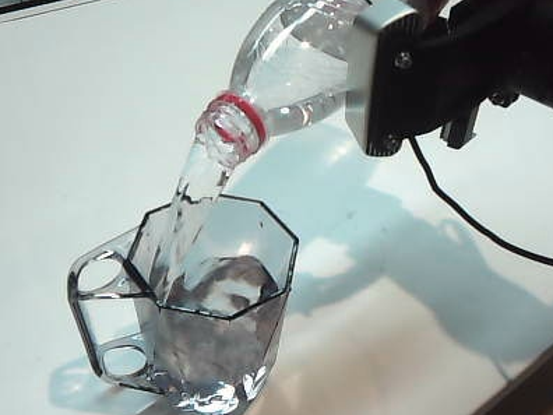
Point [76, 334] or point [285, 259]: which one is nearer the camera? Point [285, 259]
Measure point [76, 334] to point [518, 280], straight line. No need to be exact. 29 cm
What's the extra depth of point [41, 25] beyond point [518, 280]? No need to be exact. 18 cm
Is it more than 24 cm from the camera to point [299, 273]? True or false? True
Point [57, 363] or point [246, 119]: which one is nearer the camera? Point [246, 119]
